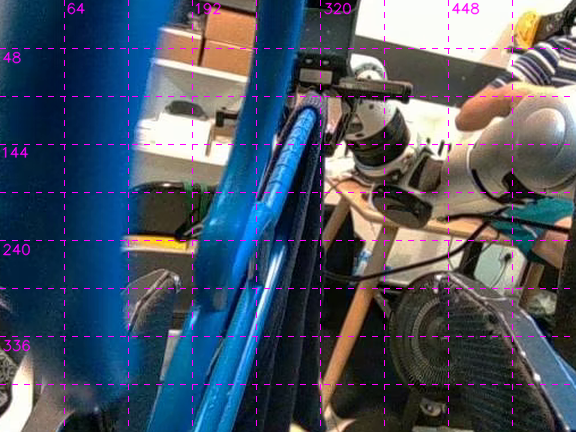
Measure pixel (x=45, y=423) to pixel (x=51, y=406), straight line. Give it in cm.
0.2
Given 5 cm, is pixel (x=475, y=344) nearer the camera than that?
No.
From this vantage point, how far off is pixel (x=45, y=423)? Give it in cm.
6.2
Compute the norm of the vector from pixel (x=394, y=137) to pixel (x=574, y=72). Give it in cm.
107.0
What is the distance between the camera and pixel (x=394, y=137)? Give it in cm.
39.8
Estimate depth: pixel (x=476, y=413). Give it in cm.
9.0
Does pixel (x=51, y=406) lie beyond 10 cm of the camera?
No.
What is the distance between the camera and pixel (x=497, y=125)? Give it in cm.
36.2
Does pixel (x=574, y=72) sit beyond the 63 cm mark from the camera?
Yes.
